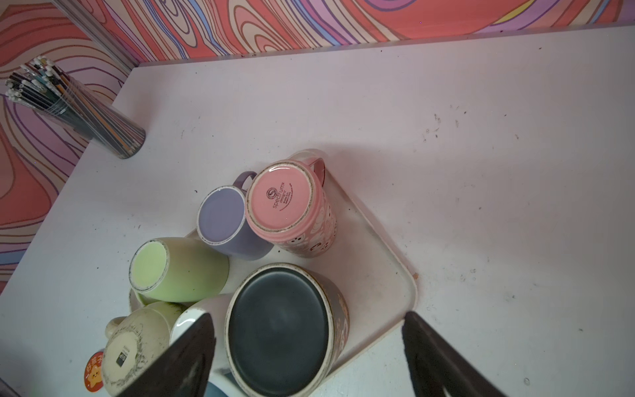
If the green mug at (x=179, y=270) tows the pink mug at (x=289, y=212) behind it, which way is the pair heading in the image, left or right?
Left.
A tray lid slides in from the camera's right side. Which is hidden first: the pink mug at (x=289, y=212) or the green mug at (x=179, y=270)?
The pink mug.
